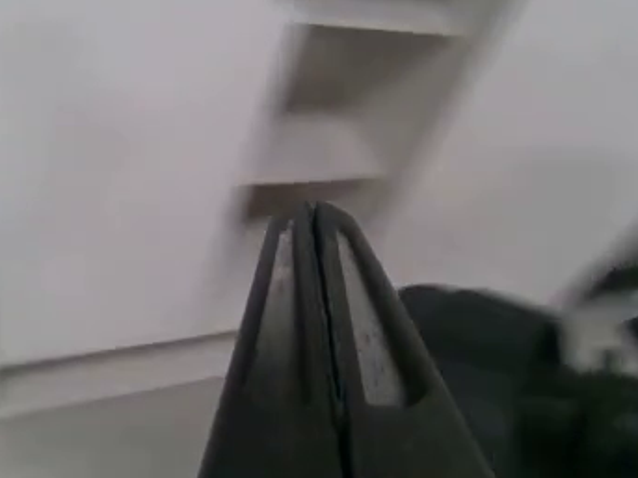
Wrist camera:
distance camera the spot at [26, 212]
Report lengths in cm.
about 52.2 cm
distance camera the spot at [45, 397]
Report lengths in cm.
about 69.4 cm
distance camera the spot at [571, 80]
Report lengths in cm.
about 68.2 cm
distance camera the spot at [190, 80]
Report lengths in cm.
about 52.8 cm
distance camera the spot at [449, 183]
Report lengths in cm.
about 77.8 cm
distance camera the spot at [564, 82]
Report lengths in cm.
about 68.7 cm
